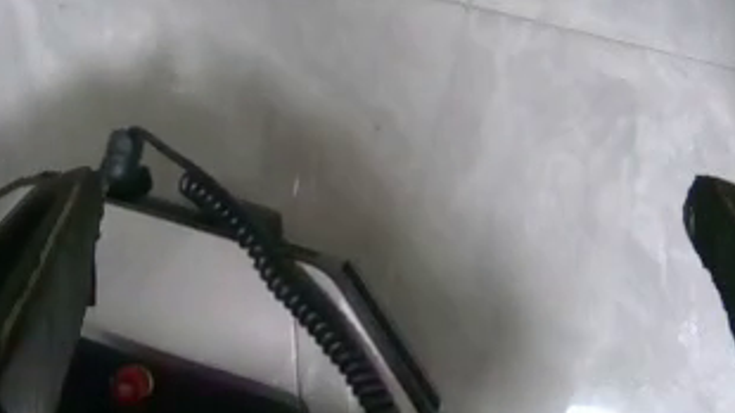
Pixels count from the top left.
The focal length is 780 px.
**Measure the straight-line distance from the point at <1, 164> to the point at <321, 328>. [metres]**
About 0.502 m.

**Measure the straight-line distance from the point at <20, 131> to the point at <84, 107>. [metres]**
About 0.080 m.

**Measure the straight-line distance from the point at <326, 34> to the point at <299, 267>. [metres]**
About 0.327 m.

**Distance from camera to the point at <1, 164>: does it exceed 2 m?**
No.

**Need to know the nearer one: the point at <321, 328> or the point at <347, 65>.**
The point at <321, 328>.

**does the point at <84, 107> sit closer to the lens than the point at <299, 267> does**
No.

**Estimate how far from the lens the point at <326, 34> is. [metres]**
About 0.743 m.

